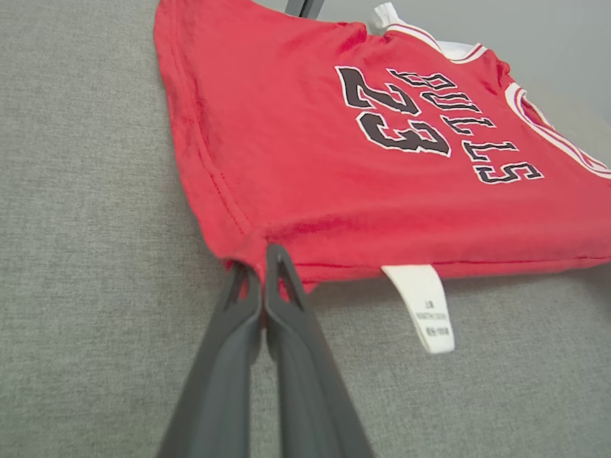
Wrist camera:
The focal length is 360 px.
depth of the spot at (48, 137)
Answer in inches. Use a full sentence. The distance between the lens and the spot at (48, 137) is 6.8 in.
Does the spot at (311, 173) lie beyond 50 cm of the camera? no
